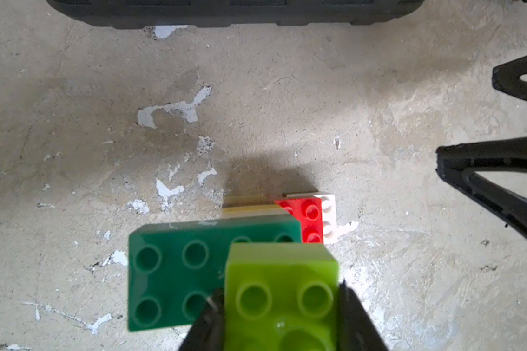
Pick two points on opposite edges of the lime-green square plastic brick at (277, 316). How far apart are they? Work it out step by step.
Physical size ~ 2.9 cm
Edges: (225, 315), (336, 318)
Size in the image = sqrt((336 - 225)**2 + (318 - 315)**2) = 111 px
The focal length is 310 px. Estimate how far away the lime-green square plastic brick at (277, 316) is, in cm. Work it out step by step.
Depth = focal length * physical size / size in the image = 310 * 2.9 / 111 = 8.1 cm
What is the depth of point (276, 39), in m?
0.271
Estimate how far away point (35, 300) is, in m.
0.217
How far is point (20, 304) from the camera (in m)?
0.215
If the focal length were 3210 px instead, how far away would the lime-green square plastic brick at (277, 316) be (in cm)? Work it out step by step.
Depth = focal length * physical size / size in the image = 3210 * 2.9 / 111 = 83.9 cm
